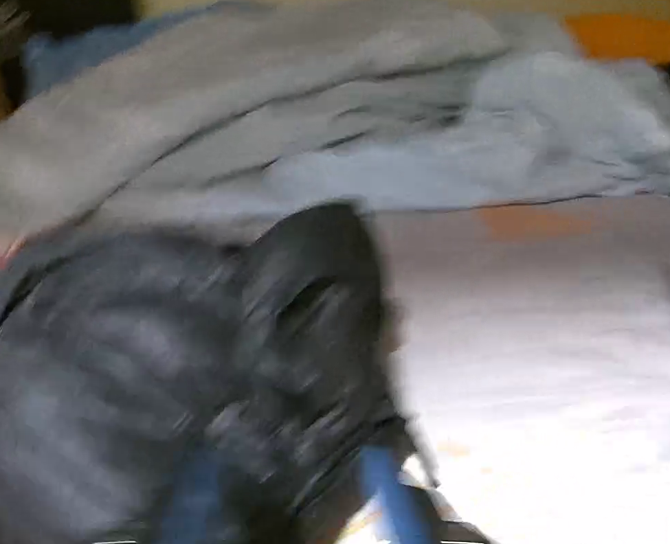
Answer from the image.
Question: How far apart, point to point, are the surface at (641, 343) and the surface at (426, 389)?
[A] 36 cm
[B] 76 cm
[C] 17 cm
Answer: [C] 17 cm

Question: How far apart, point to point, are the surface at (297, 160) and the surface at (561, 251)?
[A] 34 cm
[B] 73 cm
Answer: [A] 34 cm

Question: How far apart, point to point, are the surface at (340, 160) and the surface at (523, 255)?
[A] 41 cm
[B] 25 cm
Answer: [B] 25 cm

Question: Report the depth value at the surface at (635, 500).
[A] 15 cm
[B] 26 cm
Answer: [A] 15 cm

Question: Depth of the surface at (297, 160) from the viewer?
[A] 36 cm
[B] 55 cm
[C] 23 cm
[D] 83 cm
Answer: [B] 55 cm

